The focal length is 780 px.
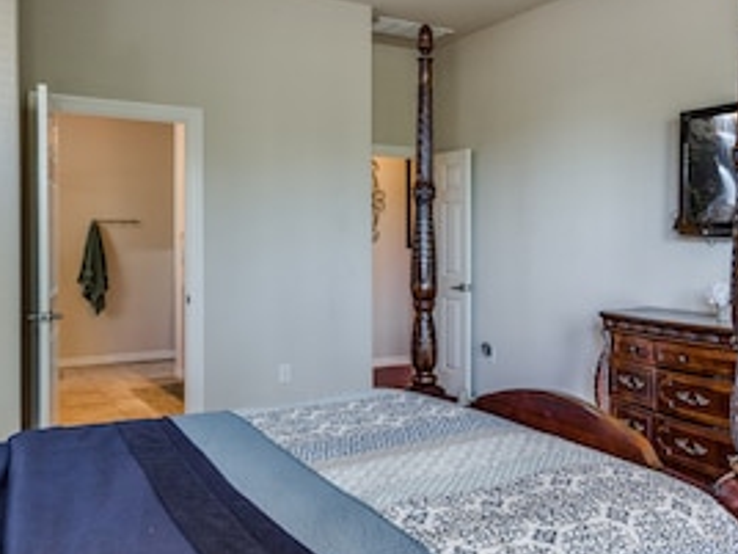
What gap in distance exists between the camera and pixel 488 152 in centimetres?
584

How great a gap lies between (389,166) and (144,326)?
2996mm

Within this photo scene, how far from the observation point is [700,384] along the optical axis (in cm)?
343

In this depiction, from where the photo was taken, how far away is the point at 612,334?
4024 millimetres

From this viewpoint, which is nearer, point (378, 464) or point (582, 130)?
point (378, 464)

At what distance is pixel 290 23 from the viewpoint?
513cm

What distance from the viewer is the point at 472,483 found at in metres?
1.76

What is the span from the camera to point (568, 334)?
16.4ft

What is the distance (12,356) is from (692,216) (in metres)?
3.40

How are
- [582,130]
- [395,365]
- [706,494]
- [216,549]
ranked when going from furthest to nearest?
1. [395,365]
2. [582,130]
3. [706,494]
4. [216,549]

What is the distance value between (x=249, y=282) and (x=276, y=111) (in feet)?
3.64

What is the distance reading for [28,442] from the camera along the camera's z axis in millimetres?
2332

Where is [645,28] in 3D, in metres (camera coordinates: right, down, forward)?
(1.65, -1.47, 4.33)

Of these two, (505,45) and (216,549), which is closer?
(216,549)

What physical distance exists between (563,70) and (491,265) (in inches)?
61.1

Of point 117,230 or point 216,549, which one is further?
point 117,230

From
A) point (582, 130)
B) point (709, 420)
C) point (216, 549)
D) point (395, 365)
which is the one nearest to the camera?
point (216, 549)

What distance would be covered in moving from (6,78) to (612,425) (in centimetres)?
308

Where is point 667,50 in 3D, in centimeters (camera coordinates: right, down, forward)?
(172, -129, 417)

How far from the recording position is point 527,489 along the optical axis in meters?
1.69

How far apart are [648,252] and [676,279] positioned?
26cm

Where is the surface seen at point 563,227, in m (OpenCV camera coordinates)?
(1.32, -0.33, 5.04)

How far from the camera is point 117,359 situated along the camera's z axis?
8285 millimetres
